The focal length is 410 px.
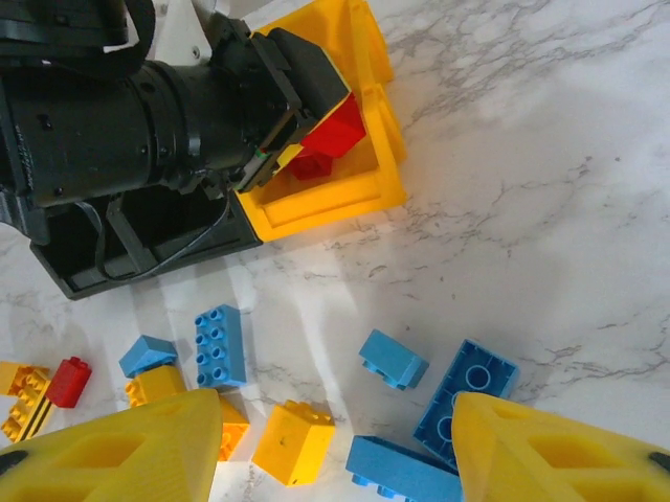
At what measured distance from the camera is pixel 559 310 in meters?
0.239

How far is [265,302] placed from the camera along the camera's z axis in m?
0.340

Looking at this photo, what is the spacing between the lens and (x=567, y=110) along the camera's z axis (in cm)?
28.3

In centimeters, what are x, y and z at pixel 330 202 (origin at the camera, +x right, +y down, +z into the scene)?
(-0.3, -3.8, 29.8)

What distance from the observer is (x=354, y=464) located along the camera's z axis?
22.8 centimetres

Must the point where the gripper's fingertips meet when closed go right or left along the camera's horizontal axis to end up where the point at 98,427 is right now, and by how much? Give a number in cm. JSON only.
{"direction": "left", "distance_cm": 4.2}

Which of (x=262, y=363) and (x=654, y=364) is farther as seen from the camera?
(x=262, y=363)

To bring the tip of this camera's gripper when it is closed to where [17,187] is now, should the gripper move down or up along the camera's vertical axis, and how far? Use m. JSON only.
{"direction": "up", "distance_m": 0.061}

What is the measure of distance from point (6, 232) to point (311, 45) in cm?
61.3

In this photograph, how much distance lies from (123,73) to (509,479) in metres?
0.183

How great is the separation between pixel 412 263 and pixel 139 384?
238mm

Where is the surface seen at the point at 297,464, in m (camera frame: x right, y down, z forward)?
(-0.022, 0.126, 0.245)

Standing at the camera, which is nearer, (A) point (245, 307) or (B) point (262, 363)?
(B) point (262, 363)

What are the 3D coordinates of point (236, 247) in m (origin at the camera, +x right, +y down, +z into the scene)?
(-0.081, -0.006, 0.337)

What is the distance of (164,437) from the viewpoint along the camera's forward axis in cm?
6.8

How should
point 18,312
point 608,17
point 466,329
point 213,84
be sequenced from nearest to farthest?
point 213,84 < point 466,329 < point 608,17 < point 18,312

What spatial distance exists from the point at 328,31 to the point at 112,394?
38.1 centimetres

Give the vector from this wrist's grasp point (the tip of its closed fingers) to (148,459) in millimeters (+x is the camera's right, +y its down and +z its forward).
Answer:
(-29, -5, -31)

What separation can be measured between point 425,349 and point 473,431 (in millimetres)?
190

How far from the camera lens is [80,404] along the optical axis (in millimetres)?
398

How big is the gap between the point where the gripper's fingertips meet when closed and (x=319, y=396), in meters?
0.205

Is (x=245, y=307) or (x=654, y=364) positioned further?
(x=245, y=307)

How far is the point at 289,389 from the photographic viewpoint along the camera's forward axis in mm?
300

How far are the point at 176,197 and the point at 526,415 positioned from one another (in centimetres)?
39.6

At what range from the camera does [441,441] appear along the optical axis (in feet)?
0.740

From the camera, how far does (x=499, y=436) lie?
6.9 cm

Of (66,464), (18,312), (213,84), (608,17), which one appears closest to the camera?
(66,464)
